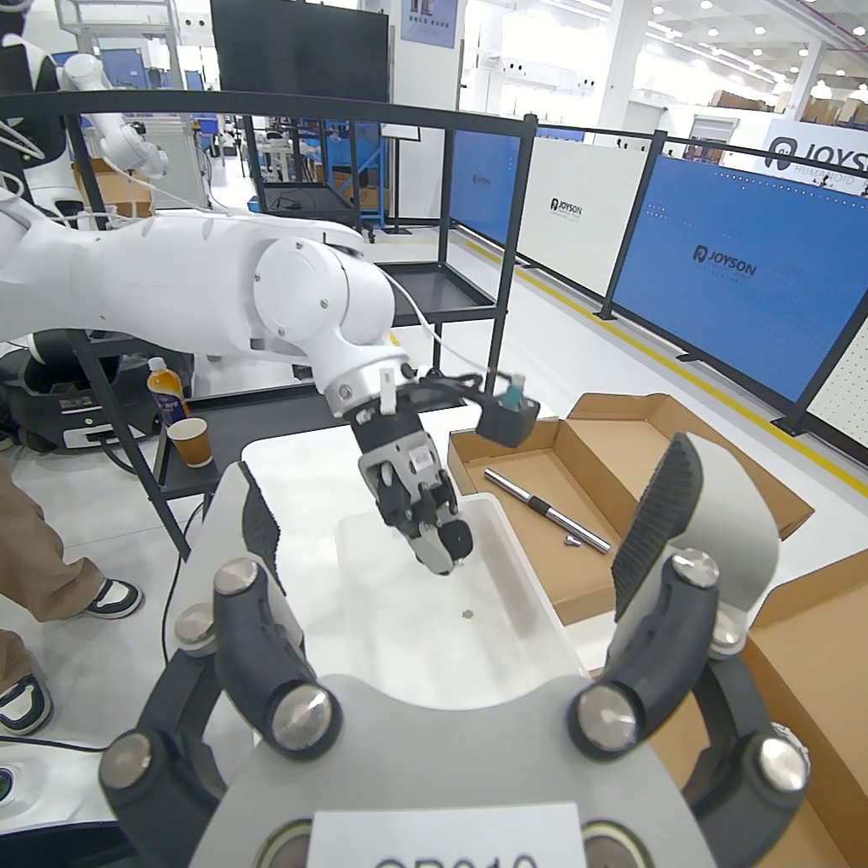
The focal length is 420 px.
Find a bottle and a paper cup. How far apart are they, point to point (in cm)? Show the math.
Bottle: pixel (163, 389), depth ≈ 79.1 cm
Paper cup: pixel (190, 440), depth ≈ 76.9 cm
Gap in the image plane ≈ 12.4 cm
Depth gap = 79.1 - 76.9 = 2.2 cm
Total distance = sqrt(gap in the image plane^2 + depth gap^2) = sqrt(12.4^2 + 2.2^2) = 12.6 cm
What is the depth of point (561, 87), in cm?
387.9
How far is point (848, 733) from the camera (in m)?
0.339
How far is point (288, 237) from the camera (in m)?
0.289
